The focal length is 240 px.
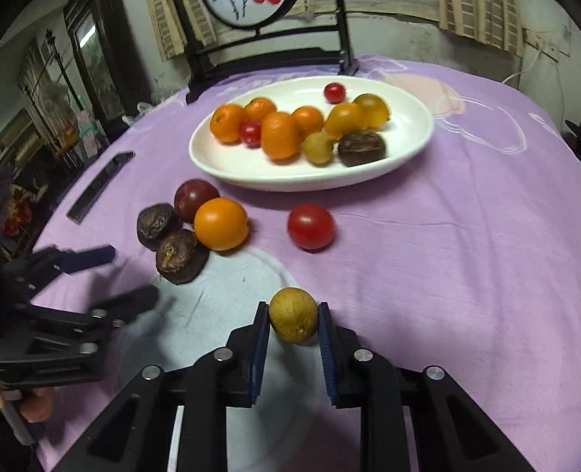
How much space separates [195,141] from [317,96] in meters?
0.18

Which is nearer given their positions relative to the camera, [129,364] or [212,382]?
[212,382]

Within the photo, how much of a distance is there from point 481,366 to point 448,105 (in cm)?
32.5

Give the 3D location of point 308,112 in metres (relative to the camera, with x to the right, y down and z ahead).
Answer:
(0.016, -0.119, 0.211)

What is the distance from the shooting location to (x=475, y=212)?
15.0 centimetres

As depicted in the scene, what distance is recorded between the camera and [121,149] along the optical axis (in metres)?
0.37

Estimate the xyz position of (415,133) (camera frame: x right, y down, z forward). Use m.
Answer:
(0.119, -0.101, 0.195)

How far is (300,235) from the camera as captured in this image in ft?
0.49

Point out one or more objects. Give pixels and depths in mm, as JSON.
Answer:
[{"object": "small yellow fruit", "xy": [293, 314], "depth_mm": 106}, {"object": "red tomato", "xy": [311, 226], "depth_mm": 147}, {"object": "white oval plate", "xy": [401, 138], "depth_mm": 209}]

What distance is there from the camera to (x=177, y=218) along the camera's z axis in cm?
19.2

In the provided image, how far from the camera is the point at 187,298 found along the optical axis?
0.513ft

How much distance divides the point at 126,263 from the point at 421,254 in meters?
0.25

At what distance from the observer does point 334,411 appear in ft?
0.32

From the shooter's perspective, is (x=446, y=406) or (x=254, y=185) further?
(x=254, y=185)

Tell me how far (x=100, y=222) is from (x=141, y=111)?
1.07 meters

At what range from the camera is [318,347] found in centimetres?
12.2

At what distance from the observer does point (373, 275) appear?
141 millimetres

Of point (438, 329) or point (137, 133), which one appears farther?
point (137, 133)
